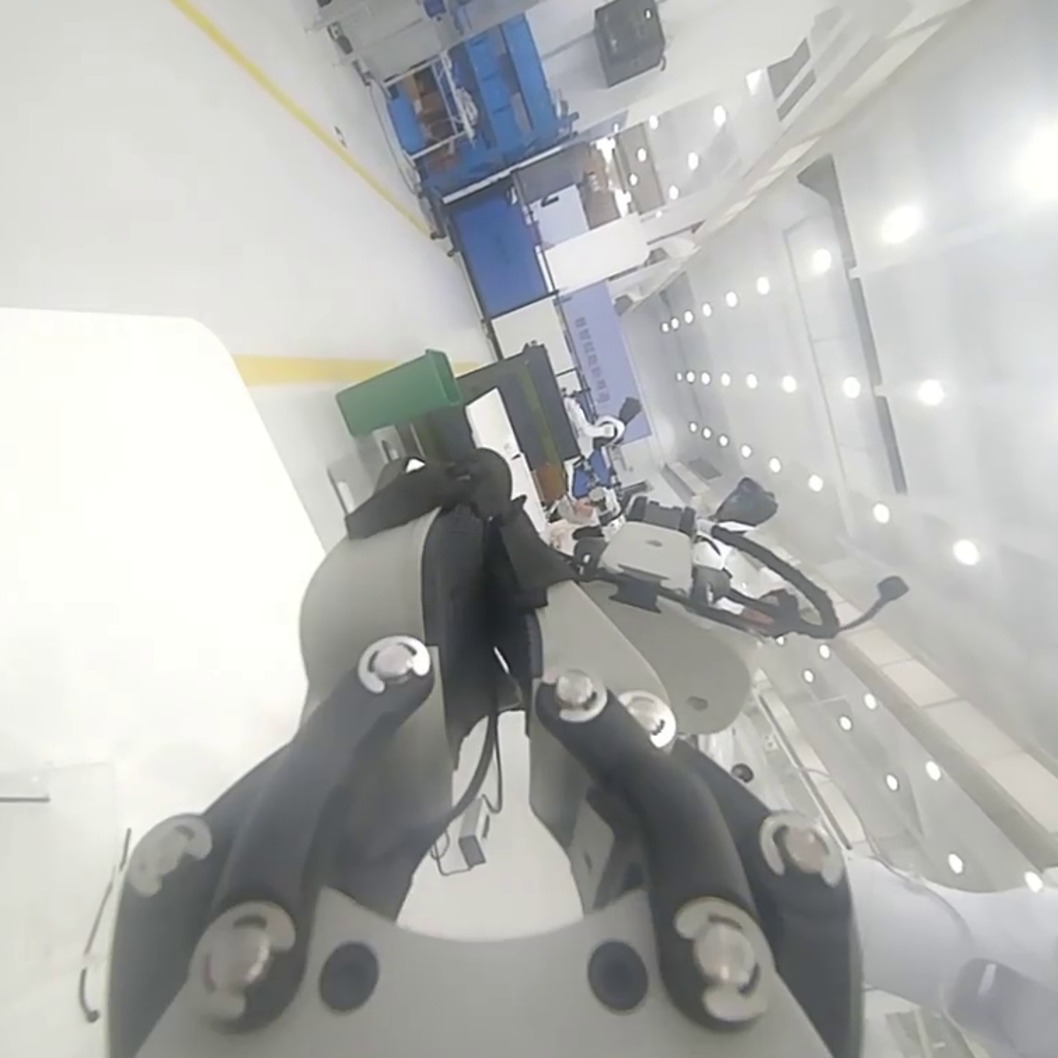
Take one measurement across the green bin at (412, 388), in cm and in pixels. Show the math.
Physical size ≈ 49.9 cm
Edges: (341, 412), (453, 375)
Size in pixels = √((453 − 341)² + (412 − 375)²) = 118 px
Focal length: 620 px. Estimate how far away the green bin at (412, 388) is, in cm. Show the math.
Depth = focal length × physical size ÷ size in pixels = 620 × 49.9 ÷ 118 = 262.2 cm
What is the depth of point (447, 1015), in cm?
5.9
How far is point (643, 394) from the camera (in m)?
7.238
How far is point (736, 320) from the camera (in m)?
7.027
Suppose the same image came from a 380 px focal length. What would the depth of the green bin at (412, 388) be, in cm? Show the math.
Depth = focal length × physical size ÷ size in pixels = 380 × 49.9 ÷ 118 = 160.7 cm
